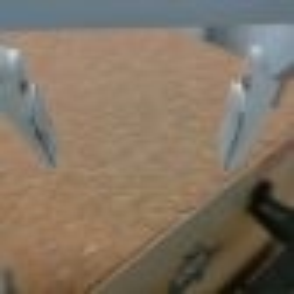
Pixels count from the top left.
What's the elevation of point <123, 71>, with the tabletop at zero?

Its height is 0 mm.

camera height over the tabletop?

It's 232 mm up.

